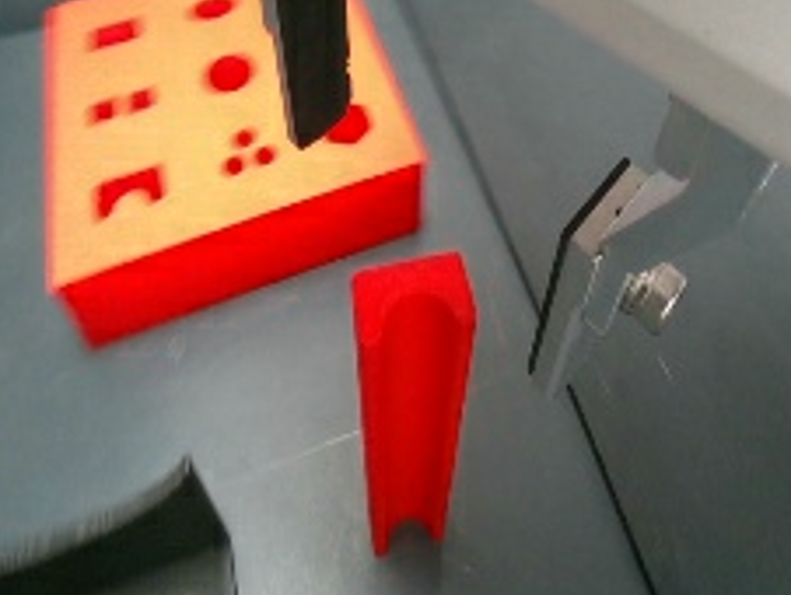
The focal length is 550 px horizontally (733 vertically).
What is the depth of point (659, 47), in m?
0.067
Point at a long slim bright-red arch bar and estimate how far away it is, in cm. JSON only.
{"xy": [414, 320], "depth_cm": 18.6}
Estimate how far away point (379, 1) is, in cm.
52.2
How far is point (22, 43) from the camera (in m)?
0.489
